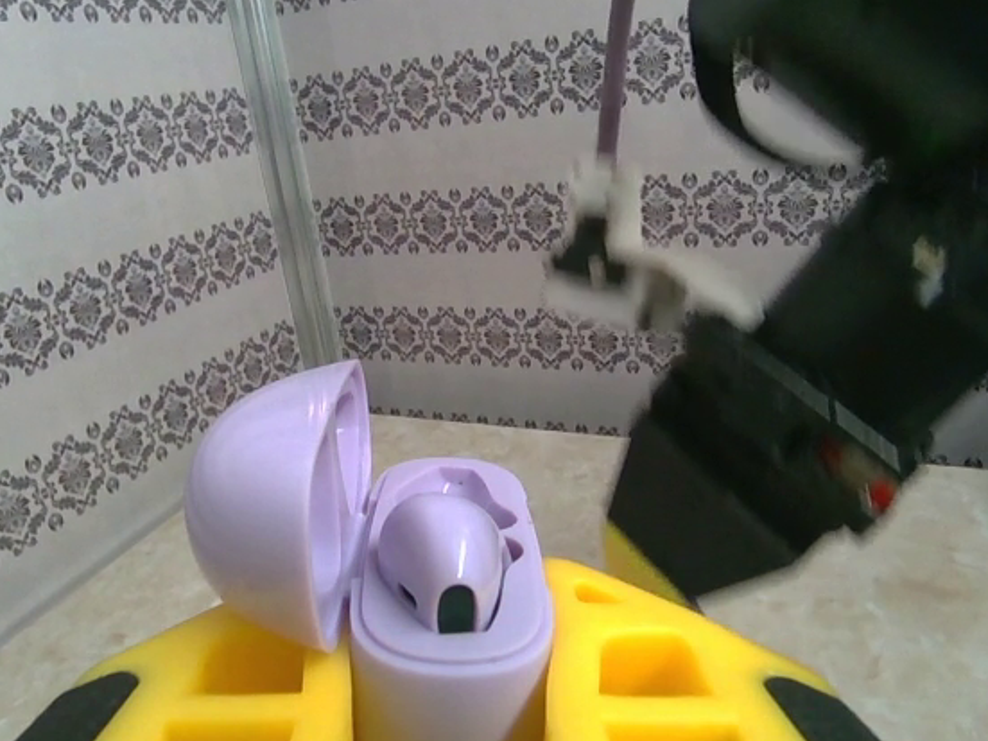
Counting objects from the left edge of the photo, would the lid be counted before the lilac earbud at pixel 442,551?
A) no
B) yes
B
Which side of the lilac earbud at pixel 442,551 is the inner side, facing the lid, in the image, right or left?
A) left
B) right
A
